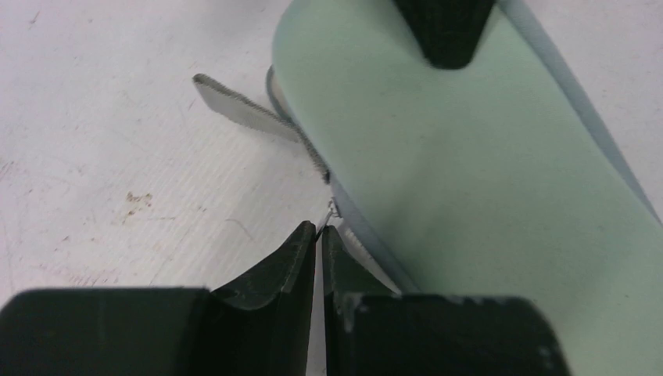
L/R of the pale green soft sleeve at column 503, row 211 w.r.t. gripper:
right
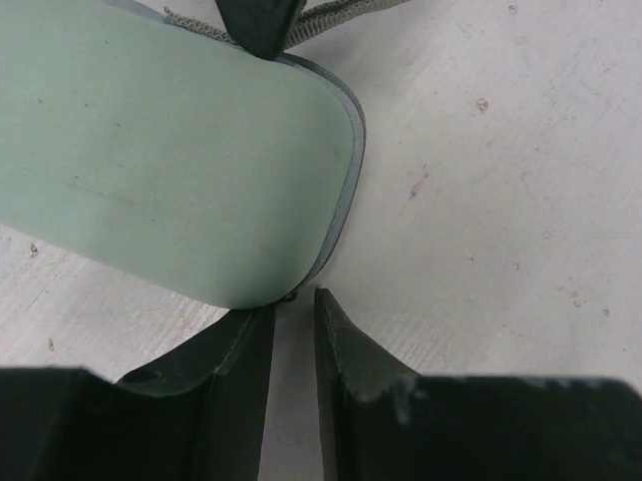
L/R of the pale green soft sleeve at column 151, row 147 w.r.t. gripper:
left
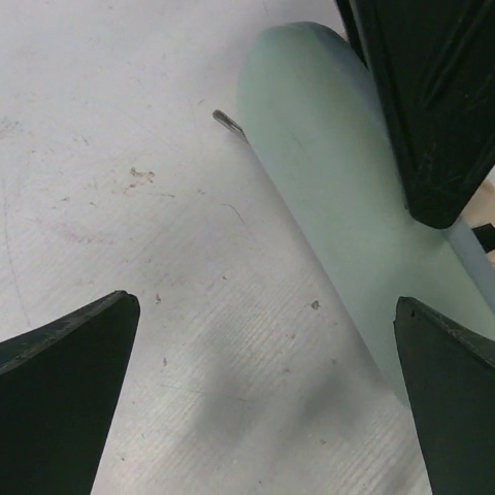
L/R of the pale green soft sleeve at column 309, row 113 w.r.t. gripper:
right
